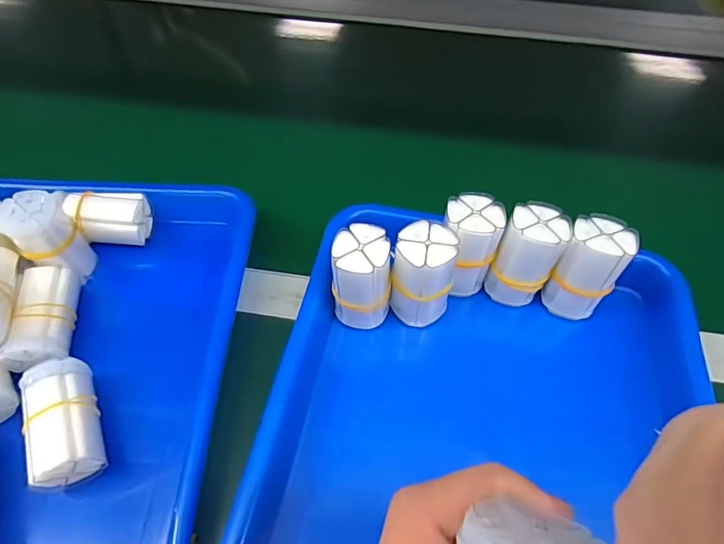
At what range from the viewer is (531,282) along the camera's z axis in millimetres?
321

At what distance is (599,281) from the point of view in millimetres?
302

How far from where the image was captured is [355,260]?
278mm

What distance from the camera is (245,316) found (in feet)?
1.186

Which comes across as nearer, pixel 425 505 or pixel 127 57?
pixel 425 505

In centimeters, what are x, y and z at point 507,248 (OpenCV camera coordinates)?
(9.2, -1.5, 30.8)

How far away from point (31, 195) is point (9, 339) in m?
0.098

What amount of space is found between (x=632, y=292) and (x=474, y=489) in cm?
26.8

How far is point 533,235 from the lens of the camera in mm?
290

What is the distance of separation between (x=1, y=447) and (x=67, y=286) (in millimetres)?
109

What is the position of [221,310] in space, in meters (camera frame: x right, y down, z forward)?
(-0.095, 0.026, 0.327)

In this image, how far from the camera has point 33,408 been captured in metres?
0.280

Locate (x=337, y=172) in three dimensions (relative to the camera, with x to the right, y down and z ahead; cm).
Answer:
(-4.2, -17.1, 83.2)

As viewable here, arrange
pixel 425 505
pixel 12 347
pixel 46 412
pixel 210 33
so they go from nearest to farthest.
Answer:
pixel 425 505 < pixel 46 412 < pixel 12 347 < pixel 210 33

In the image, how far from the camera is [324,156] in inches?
32.32

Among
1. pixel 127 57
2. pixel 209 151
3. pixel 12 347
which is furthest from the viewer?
pixel 127 57

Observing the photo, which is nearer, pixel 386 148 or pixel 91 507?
pixel 91 507

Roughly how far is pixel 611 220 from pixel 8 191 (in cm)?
40.0

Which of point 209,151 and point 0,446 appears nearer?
point 0,446

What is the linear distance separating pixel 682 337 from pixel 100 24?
1567 mm

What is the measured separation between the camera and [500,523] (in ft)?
0.413

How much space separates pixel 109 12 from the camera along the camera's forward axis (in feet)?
4.236

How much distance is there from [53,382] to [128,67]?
1.362m
